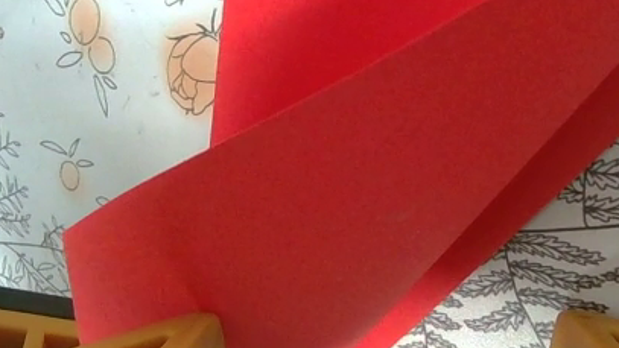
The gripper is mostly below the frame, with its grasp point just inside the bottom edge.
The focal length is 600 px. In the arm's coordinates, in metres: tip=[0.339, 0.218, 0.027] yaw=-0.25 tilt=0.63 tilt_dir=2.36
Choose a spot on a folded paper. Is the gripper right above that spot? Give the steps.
Folded paper: pixel (431, 64)
Where the gripper would land: (422, 315)
Error right in the image: about 0.011 m
Error up in the image: about 0.044 m
Image right, in the arm's axes = (cos(yaw), sin(yaw)) = (cos(-0.25), sin(-0.25)) = (0.969, -0.247)
Image up, in the arm's axes = (-sin(yaw), cos(yaw)) = (0.247, 0.969)
Move = error right * image right + error up * image up = 0.011 * (0.969, -0.247) + 0.044 * (0.247, 0.969) = (0.022, 0.040) m
Target = tip + move = (0.339, 0.218) + (0.022, 0.040) = (0.361, 0.258) m
Length of the move = sqrt(0.022^2 + 0.040^2) = 0.046 m
Lined up (within 0.02 m)? 0.046 >= 0.02, so no
